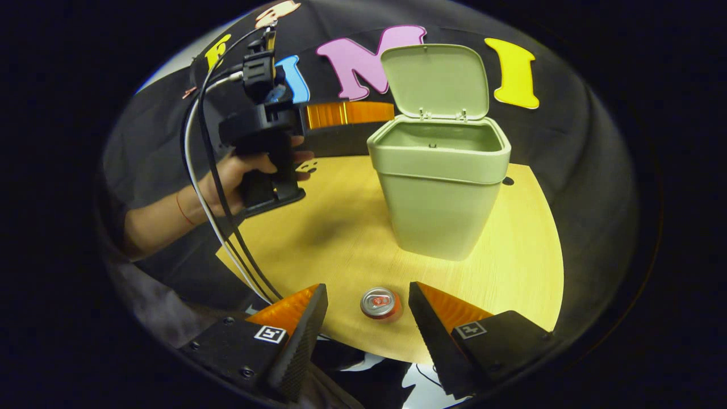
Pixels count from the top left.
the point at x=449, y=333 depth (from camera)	2.6 in
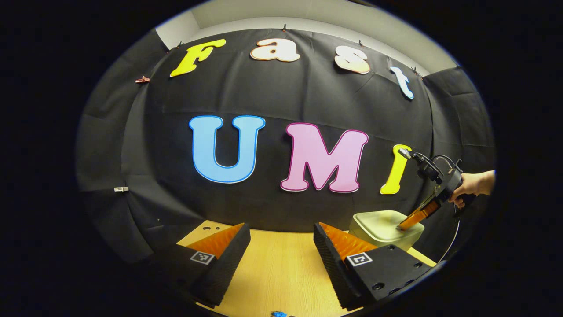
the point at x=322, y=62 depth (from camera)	19.3 in
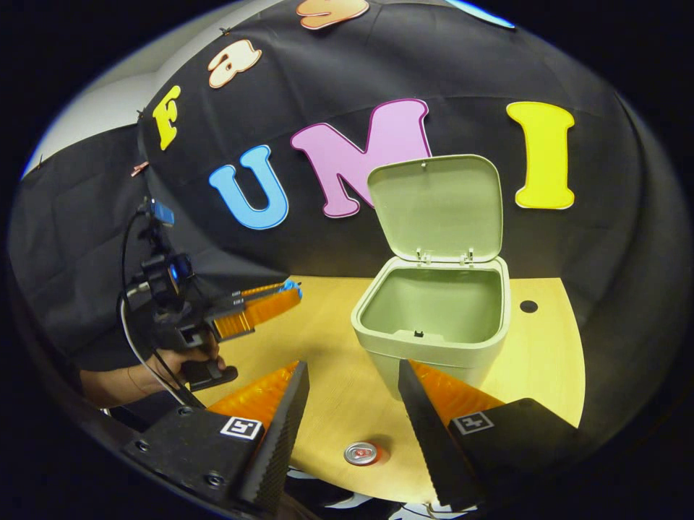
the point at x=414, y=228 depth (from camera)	14.4 in
